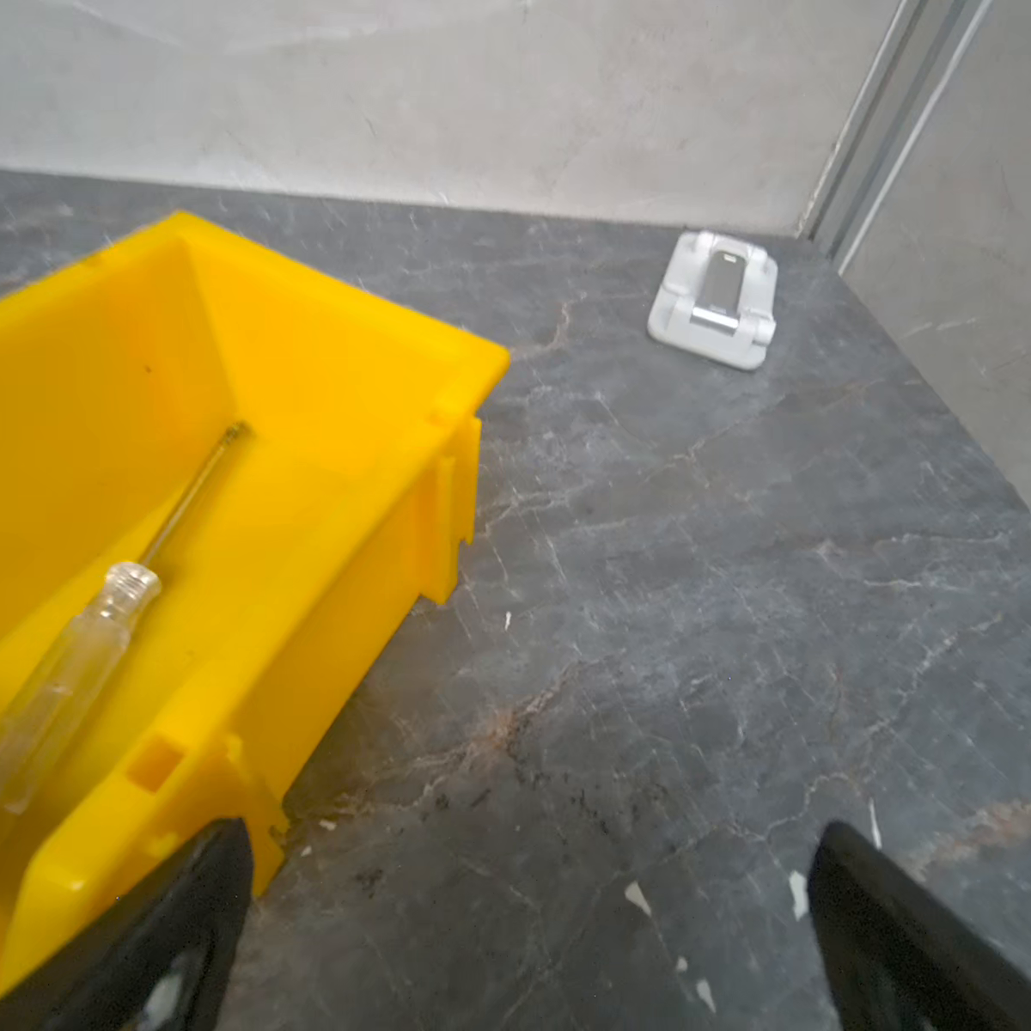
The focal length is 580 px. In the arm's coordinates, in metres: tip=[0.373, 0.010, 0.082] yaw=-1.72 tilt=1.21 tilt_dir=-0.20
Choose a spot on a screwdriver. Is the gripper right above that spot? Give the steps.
Screwdriver: at (55, 688)
Where the gripper would land: (515, 929)
Error right in the picture ≈ -0.130 m
Error up in the picture ≈ 0.045 m
Picture right, in the arm's axes = (cos(yaw), sin(yaw)) = (cos(-1.72), sin(-1.72)) = (-0.149, -0.989)
Picture up, in the arm's axes = (-sin(yaw), cos(yaw)) = (0.989, -0.149)
Move = error right × picture right + error up × picture up = -0.130 × (-0.149, -0.989) + 0.045 × (0.989, -0.149) = (0.064, 0.122) m
Goal = tip + move = (0.373, 0.010) + (0.064, 0.122) = (0.437, 0.132) m
Distance to move = √(0.064² + 0.122²) = 0.138 m
Lined up (within 0.02 m)? 0.138 ≥ 0.02, so no
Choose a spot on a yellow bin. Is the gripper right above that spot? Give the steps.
Yellow bin: at (324, 357)
Where the gripper would land: (515, 929)
Error right in the picture ≈ -0.076 m
Error up in the picture ≈ 0.133 m
Picture right, in the arm's axes = (cos(yaw), sin(yaw)) = (cos(-1.72), sin(-1.72)) = (-0.149, -0.989)
Picture up, in the arm's axes = (-sin(yaw), cos(yaw)) = (0.989, -0.149)
Move = error right × picture right + error up × picture up = -0.076 × (-0.149, -0.989) + 0.133 × (0.989, -0.149) = (0.143, 0.055) m
Goal = tip + move = (0.373, 0.010) + (0.143, 0.055) = (0.516, 0.065) m
Distance to move = √(0.143² + 0.055²) = 0.153 m
Lined up (within 0.02 m)? 0.153 ≥ 0.02, so no
